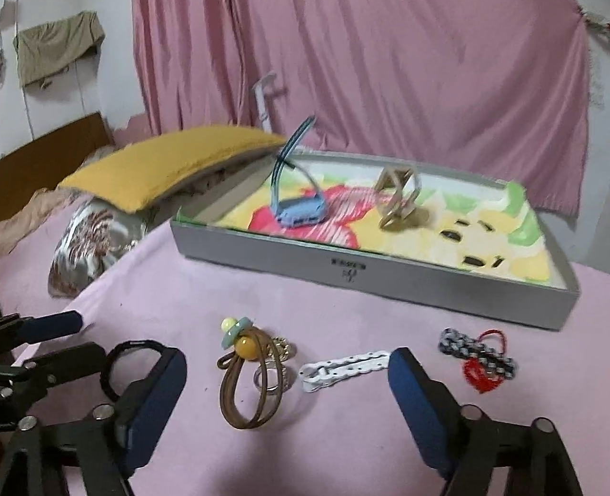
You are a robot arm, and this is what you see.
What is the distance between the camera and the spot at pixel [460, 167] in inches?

Somewhere near 44.4 in.

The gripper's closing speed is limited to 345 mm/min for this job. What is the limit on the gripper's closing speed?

The gripper's closing speed is limited to 345 mm/min.

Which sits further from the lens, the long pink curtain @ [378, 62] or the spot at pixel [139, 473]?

The long pink curtain @ [378, 62], I'd say.

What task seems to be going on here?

Picking up small accessories, perhaps to sort into the box

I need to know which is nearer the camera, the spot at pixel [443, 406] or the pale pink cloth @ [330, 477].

The spot at pixel [443, 406] is nearer.

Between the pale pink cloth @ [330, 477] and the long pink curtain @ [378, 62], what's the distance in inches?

Just about 52.9 in.

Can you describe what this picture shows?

Dark gripper fingers reach over a pink-covered surface with several small bands and trinkets, a grey box with a colourful floral inside holding two items, a yellow pillow and a pink curtain behind.

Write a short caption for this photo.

Small bands and woven trinkets lie on a pink sheet in front of a shallow grey box, with gripper fingers in the foreground.

